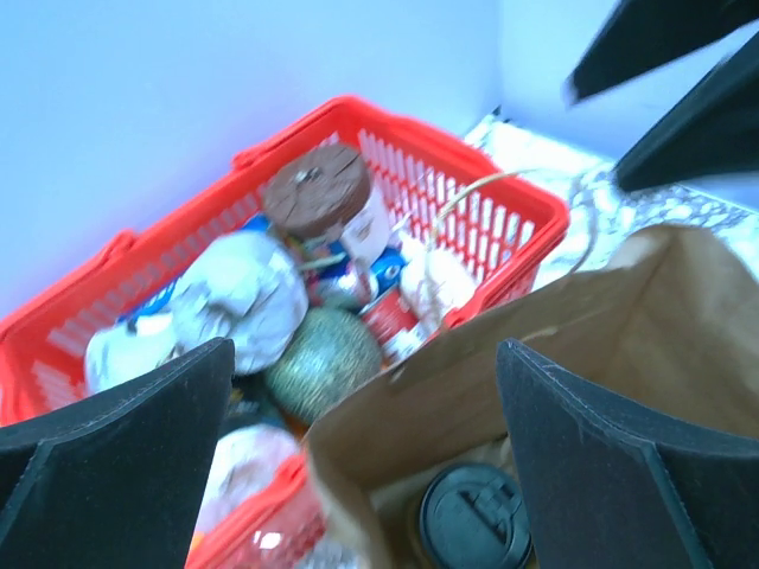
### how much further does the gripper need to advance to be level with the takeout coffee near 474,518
0.011 m.

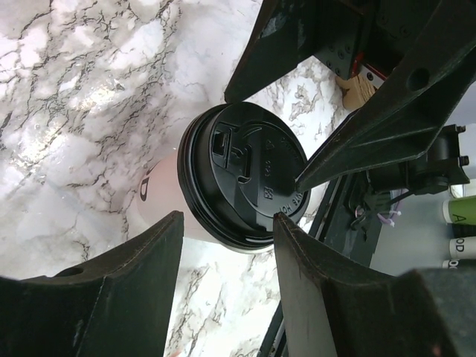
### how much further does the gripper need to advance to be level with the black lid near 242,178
0.021 m.

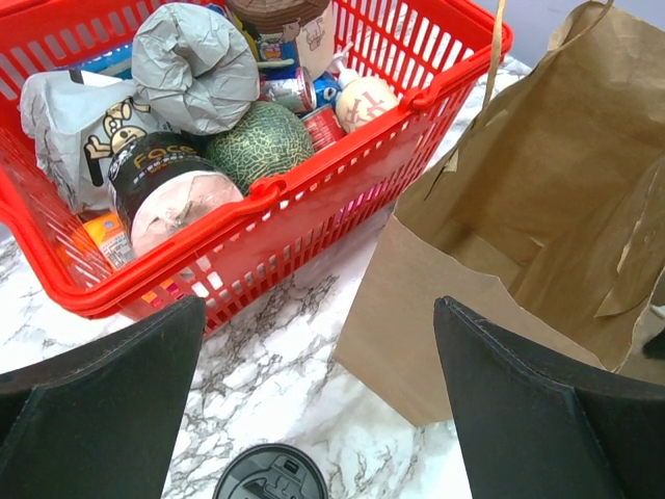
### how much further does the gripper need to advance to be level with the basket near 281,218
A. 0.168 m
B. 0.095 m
A.

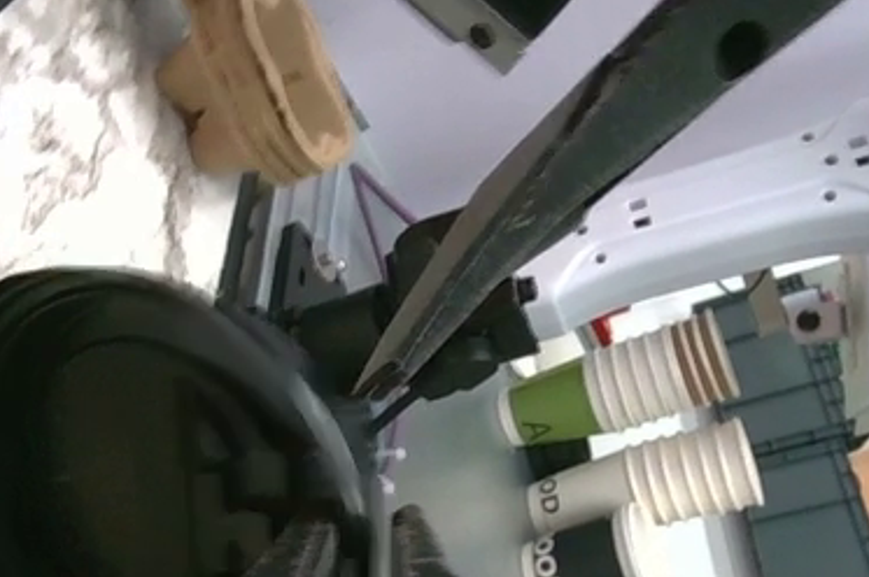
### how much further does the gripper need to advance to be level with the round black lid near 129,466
0.017 m.

